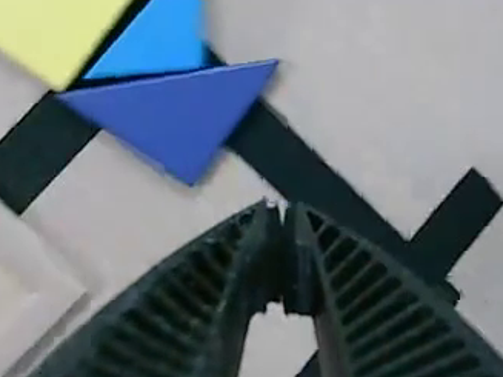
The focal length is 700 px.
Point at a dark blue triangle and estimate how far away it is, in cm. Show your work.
Location: (174, 119)
Edges: (168, 76), (184, 181)
Size in pixels = √((184 − 168)² + (181 − 76)²) = 106 px
True size ≈ 3.2 cm
Distance from the camera = focal length × true size / size in pixels = 700 × 3.2 / 106 = 21.1 cm
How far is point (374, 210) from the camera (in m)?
0.234
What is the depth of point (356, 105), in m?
0.231
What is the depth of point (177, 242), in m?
0.218
